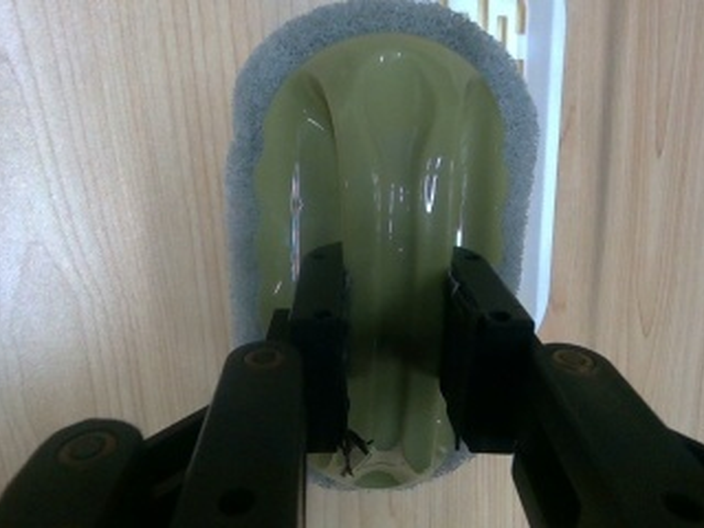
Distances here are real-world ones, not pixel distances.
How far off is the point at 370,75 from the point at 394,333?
49 millimetres

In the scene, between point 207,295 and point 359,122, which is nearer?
point 359,122

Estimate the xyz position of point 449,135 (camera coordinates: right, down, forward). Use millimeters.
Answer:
(19, -25, 91)

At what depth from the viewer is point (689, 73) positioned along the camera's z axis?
24.2cm

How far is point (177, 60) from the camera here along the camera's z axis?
0.538ft

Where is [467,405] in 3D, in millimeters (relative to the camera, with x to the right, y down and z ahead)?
(19, 24, 81)

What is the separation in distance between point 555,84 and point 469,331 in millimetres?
179

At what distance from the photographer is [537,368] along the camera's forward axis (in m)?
0.071

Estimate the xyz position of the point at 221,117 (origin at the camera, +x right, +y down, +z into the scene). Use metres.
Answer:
(-0.048, -0.053, 0.173)

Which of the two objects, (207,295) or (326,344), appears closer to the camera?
(326,344)

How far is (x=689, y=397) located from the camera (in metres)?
0.295

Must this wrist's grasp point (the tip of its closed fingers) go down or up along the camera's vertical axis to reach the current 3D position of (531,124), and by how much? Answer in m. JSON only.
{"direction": "up", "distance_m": 0.043}

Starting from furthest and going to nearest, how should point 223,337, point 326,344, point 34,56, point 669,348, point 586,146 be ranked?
point 669,348 > point 586,146 > point 223,337 > point 34,56 > point 326,344

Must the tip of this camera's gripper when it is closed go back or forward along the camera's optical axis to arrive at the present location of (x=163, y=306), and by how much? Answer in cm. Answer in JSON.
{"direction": "forward", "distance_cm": 6.6}

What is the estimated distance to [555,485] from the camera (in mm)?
66

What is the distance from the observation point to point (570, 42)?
8.48 inches

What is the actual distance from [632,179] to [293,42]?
0.207 meters

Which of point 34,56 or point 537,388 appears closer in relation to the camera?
point 537,388

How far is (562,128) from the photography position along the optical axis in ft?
0.731

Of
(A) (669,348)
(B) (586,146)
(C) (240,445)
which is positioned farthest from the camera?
(A) (669,348)

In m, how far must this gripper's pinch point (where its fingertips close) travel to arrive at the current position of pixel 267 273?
0.027

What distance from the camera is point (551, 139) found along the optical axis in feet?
0.715

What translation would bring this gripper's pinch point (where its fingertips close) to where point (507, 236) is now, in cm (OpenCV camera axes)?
(3.4, -1.4, 1.4)

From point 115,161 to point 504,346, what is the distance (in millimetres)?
145

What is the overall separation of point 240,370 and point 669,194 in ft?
0.875

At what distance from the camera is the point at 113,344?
6.88 inches

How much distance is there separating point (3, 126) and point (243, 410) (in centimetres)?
14.7
